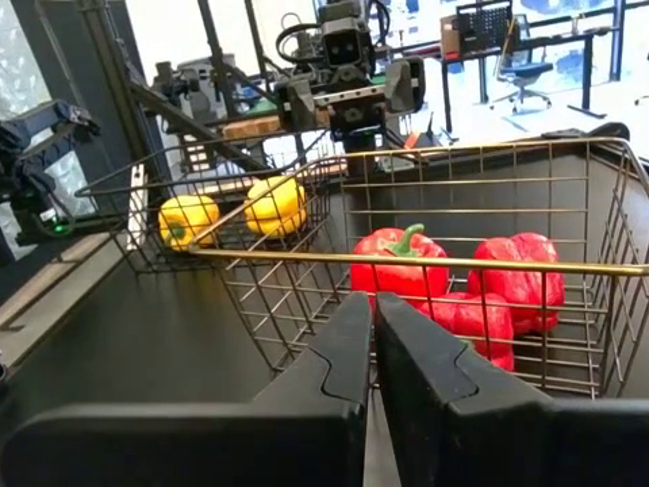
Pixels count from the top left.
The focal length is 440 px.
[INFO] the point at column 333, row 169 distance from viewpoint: 77 centimetres
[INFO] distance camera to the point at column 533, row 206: 52 centimetres
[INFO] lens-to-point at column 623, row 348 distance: 29 centimetres
